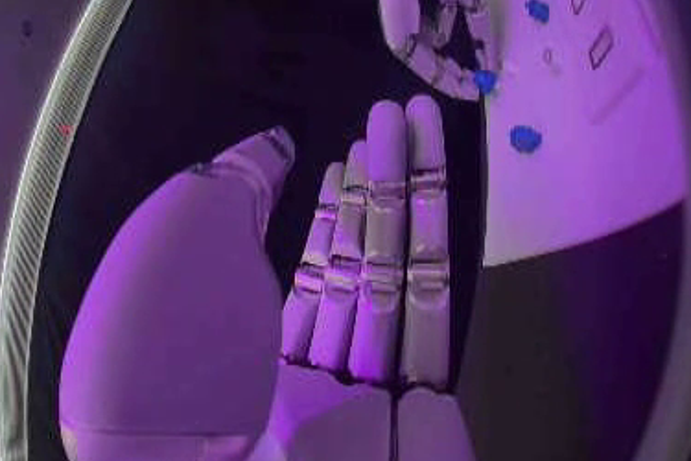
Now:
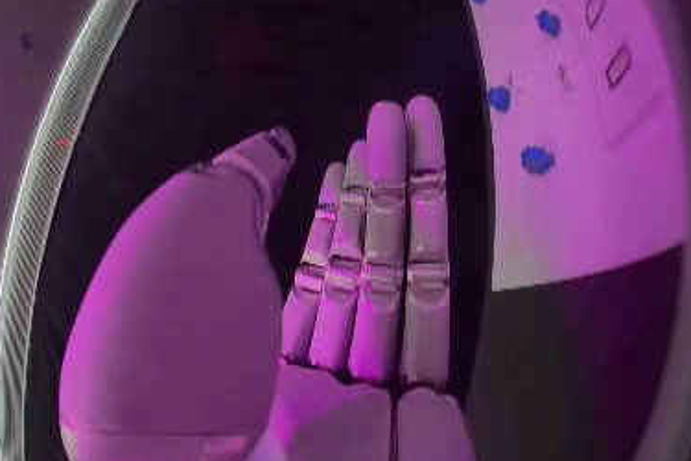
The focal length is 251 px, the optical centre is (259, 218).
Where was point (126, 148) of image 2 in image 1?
[127, 134]
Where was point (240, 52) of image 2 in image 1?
[241, 40]
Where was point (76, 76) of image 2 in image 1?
[77, 63]
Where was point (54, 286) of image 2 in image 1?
[56, 272]
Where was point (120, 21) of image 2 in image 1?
[121, 8]
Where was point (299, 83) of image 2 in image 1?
[300, 72]
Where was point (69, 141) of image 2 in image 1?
[70, 127]
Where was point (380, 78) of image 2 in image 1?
[380, 68]
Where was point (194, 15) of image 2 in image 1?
[195, 3]
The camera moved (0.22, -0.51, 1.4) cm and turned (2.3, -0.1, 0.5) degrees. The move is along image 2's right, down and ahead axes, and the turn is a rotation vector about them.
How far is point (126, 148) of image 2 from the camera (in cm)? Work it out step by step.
Same point in image 1: (127, 134)
Lens distortion: too large to triangulate
Depth ≈ 96.1 cm
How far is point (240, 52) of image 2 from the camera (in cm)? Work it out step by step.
Same point in image 1: (241, 40)
Lens distortion: too large to triangulate
Depth ≈ 87.3 cm
